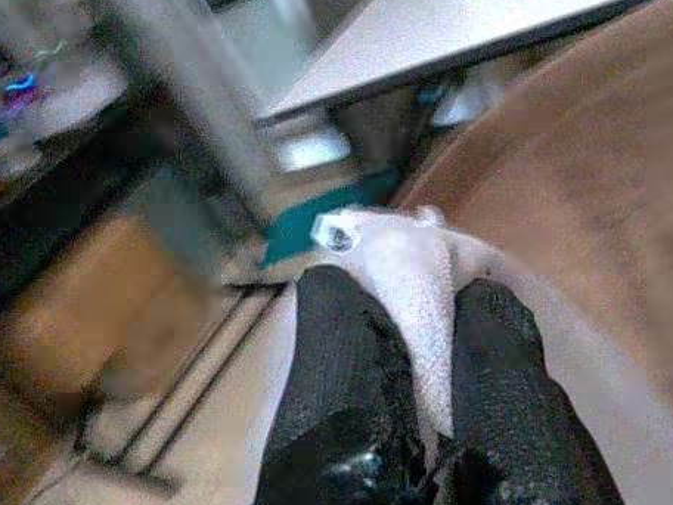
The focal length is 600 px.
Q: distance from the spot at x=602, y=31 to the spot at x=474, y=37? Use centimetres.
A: The distance is about 17.1 centimetres.
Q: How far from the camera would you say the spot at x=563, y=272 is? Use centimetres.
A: 42.0 centimetres or so.
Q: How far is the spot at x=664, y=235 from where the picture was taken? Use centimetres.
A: About 40.4 centimetres from the camera.
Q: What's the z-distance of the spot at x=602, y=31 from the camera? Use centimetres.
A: Roughly 45.5 centimetres from the viewpoint.
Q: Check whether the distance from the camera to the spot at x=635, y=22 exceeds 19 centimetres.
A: yes
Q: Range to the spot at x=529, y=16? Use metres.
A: Estimated at 0.575 metres.
